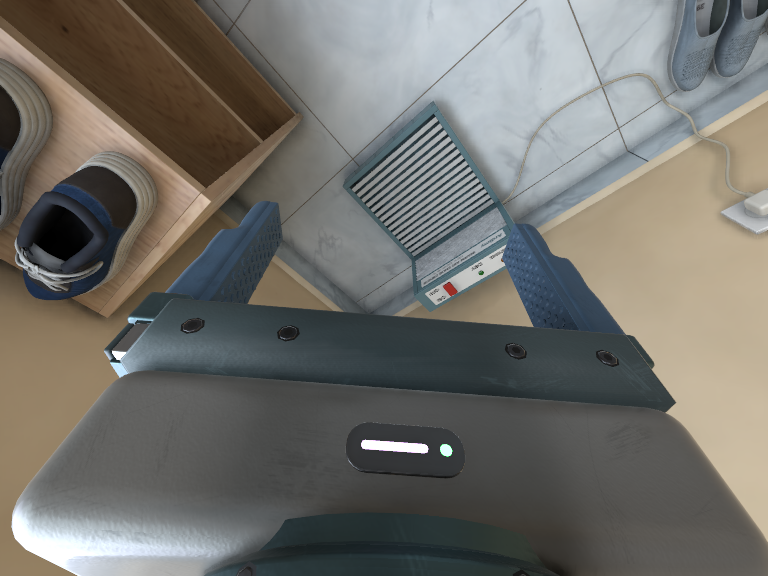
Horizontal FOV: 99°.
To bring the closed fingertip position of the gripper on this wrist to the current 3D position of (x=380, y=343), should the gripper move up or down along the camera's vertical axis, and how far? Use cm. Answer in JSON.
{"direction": "down", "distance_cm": 4.0}

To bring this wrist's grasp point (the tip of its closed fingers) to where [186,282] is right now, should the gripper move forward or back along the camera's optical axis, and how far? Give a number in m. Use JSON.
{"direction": "back", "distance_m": 0.059}

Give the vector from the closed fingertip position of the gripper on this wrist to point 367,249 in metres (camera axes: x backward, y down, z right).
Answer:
(-0.970, -0.104, -0.062)

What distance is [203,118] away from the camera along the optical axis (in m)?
0.615

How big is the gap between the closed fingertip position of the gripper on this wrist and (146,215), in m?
0.432

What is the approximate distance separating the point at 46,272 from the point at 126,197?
0.134 meters

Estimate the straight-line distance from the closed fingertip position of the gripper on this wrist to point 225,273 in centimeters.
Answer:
8.2

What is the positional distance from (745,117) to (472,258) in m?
0.670

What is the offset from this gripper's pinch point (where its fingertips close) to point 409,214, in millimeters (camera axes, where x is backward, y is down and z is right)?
(-818, -191, 70)

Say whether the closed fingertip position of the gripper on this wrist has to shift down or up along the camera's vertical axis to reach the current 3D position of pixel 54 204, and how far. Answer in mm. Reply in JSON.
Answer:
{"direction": "up", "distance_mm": 64}

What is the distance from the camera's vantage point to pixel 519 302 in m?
0.843

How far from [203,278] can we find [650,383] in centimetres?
12.0

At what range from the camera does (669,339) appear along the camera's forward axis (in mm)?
566

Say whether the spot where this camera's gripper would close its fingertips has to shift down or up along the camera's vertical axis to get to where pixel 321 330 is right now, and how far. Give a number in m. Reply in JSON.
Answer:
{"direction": "down", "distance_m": 0.037}

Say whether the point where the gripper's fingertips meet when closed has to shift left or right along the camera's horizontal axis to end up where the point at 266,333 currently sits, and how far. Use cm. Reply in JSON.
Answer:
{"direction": "left", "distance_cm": 3.1}

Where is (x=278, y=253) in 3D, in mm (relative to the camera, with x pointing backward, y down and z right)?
(-1059, -111, -339)

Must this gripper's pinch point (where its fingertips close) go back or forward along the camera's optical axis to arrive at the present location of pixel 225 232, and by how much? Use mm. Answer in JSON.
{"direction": "back", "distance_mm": 34}

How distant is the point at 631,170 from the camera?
0.855 metres

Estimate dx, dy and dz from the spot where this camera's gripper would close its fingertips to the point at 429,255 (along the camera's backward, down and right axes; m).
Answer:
(-0.854, -0.072, 0.135)

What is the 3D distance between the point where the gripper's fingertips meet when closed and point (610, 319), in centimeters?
9.5
